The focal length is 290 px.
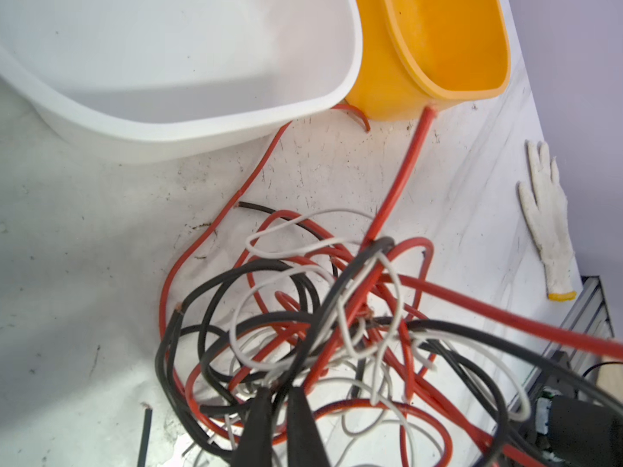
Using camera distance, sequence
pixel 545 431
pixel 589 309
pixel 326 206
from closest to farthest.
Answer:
pixel 326 206 < pixel 545 431 < pixel 589 309

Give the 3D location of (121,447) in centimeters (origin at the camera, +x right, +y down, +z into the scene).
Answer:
(-9.0, 9.5, 12.7)

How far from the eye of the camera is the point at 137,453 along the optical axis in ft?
0.429

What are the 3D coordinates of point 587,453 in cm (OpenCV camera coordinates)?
(27.0, 20.4, 31.5)

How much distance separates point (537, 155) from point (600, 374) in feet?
1.057

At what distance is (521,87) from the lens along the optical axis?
468 millimetres

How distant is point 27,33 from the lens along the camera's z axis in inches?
4.77

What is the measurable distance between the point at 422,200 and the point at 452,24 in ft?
0.520

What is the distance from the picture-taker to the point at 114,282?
0.134 meters

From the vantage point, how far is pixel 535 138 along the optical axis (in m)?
0.475

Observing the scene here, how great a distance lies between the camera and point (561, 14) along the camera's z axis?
1.619 ft

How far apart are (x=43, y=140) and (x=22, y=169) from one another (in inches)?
0.60

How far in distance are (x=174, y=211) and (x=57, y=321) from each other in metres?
0.071

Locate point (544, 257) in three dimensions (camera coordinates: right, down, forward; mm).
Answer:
(308, 31, 425)

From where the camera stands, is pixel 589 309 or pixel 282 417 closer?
pixel 282 417

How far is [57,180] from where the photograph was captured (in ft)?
0.409

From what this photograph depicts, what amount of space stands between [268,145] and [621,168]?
0.588 meters

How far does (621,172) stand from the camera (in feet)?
1.645

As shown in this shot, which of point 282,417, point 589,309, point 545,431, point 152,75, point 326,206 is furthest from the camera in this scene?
point 589,309

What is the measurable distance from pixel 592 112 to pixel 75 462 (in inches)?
28.07

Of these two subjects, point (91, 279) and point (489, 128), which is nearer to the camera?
point (91, 279)

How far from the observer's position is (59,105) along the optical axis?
7.8cm

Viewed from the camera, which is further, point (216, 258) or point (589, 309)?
point (589, 309)
